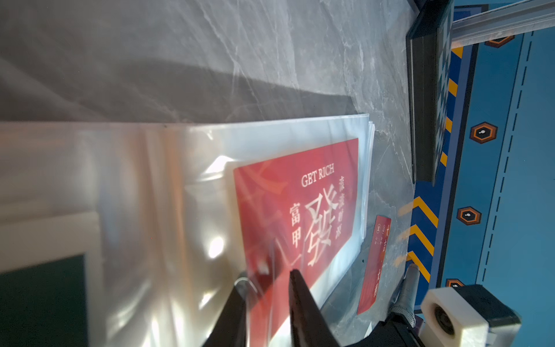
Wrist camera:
Measured left/right from the fingertips, the red card seen at column 382, row 225 sits 7.3 inches right.
The forward distance from the fingertips along the gripper's pointing direction to the red card seen at column 382, row 225 is 7.4 inches.
